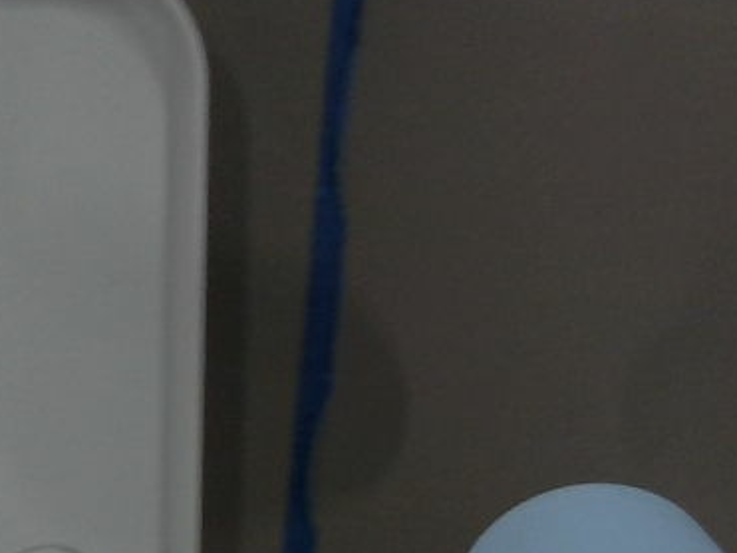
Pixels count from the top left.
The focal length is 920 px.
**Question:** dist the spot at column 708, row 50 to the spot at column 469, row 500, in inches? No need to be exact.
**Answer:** 6 in

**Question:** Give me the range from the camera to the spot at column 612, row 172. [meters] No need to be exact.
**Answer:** 0.28 m

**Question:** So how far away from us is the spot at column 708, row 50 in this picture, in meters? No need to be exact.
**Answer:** 0.29 m

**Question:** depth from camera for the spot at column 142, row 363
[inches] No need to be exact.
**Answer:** 10 in

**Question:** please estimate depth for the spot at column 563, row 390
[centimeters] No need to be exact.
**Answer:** 28 cm

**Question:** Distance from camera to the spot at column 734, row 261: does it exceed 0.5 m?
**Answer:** no

